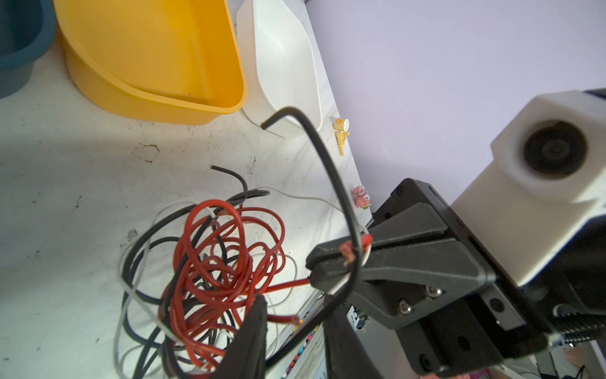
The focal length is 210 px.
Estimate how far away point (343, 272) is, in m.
0.10
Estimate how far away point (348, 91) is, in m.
0.71
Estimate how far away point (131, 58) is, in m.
0.23
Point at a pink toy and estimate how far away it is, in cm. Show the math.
Position in the image: (363, 198)
Opposite edges: (356, 187), (366, 208)
Span in the image = √((366 − 356)² + (208 − 187)²) = 23 px
Real span ≈ 6.1 cm
Distance from the camera = focal length × real span / span in the image = 210 × 6.1 / 23 = 55.7 cm
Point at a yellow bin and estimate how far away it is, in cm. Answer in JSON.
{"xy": [154, 63], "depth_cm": 25.2}
